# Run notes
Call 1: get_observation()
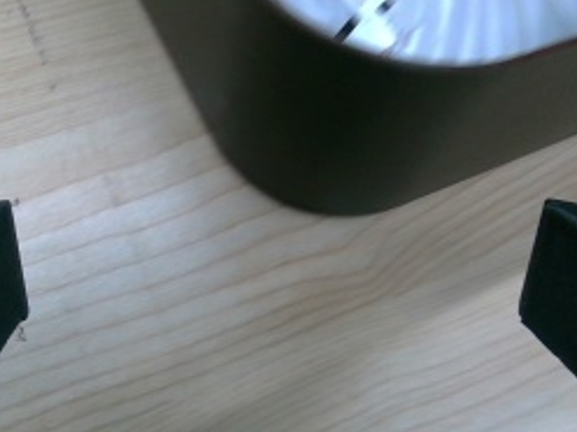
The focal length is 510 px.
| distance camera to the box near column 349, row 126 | 11.3 cm. |
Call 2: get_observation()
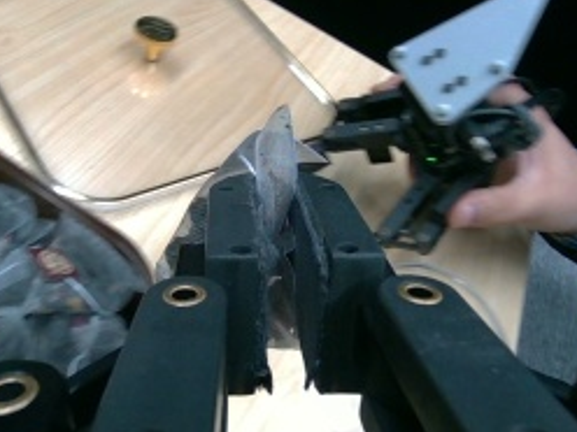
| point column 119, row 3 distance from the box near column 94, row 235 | 28.7 cm. |
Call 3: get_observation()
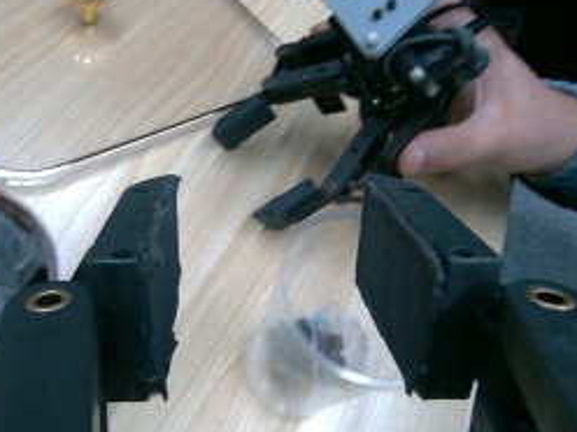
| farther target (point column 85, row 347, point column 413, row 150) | Point column 413, row 150. |
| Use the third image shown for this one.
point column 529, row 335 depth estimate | 6.9 cm. |
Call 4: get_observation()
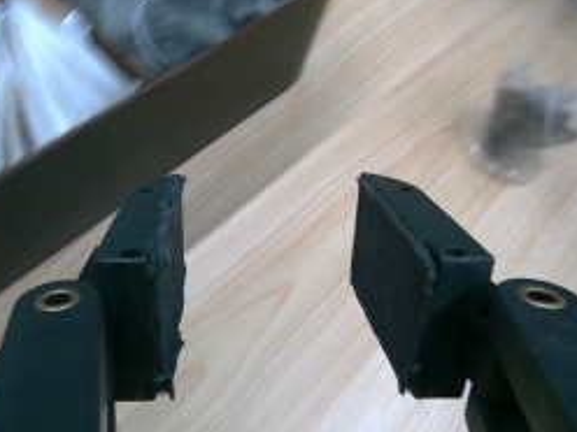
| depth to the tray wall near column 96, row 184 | 17.7 cm. |
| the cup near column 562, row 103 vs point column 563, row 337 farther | The cup near column 562, row 103. |
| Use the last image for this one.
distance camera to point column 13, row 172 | 13.4 cm. |
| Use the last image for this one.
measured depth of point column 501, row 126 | 25.5 cm. |
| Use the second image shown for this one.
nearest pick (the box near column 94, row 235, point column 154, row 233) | The box near column 94, row 235. |
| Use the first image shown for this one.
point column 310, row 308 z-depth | 13.9 cm. |
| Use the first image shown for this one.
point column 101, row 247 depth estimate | 13.4 cm. |
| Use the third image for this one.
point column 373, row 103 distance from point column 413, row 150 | 3.7 cm. |
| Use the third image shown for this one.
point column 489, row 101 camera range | 27.2 cm. |
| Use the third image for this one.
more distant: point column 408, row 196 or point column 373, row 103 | Point column 373, row 103. |
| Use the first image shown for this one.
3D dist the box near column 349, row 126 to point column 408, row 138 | 1.4 cm. |
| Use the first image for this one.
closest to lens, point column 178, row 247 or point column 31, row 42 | Point column 178, row 247. |
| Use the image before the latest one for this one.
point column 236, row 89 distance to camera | 36.8 cm. |
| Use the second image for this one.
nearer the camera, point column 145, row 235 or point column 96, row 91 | Point column 145, row 235. |
